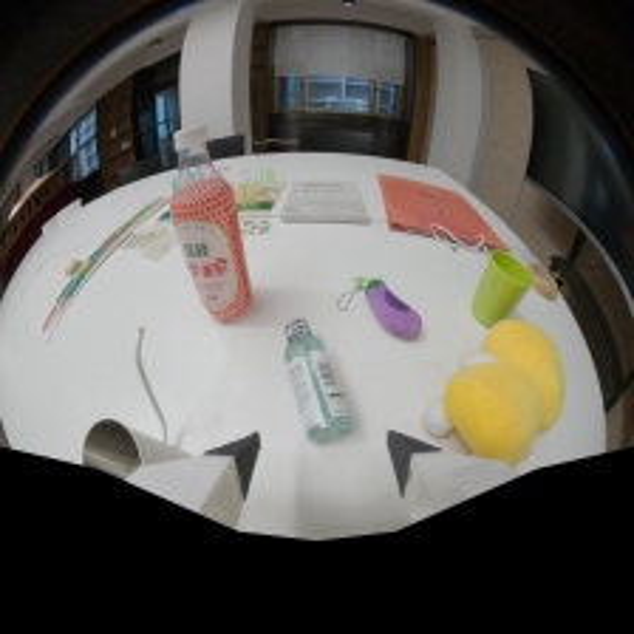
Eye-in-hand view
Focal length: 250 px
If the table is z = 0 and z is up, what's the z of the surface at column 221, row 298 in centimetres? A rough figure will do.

5

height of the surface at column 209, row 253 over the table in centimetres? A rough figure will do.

10

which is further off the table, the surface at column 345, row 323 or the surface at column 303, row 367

surface at column 303, row 367

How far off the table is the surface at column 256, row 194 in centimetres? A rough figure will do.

2

